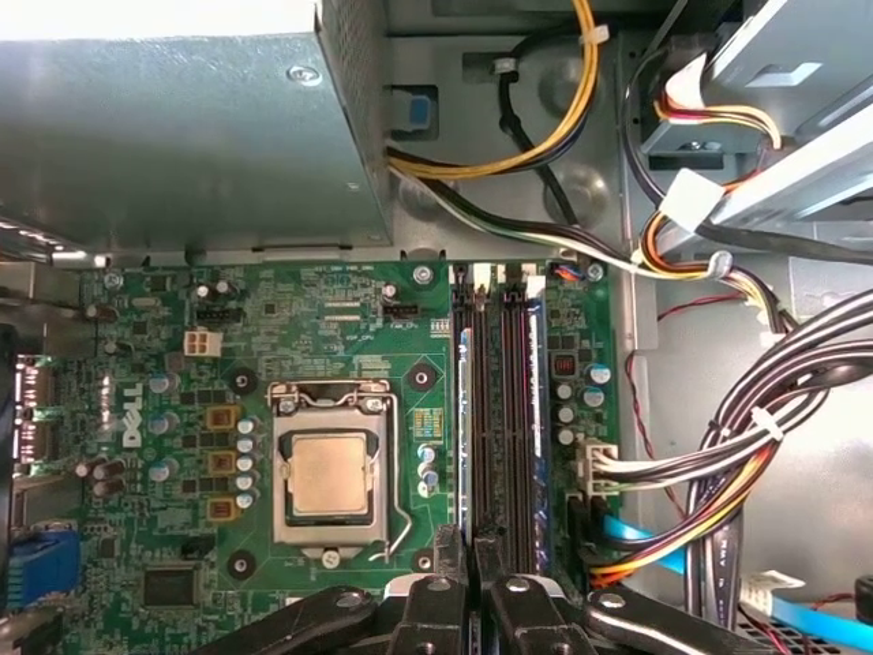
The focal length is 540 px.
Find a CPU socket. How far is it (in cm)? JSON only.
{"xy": [334, 426], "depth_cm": 22.1}
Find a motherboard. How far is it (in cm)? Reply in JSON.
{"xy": [255, 450], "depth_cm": 22.3}
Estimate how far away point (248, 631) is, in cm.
9.0
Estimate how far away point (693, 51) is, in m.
0.173
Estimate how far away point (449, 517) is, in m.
0.221
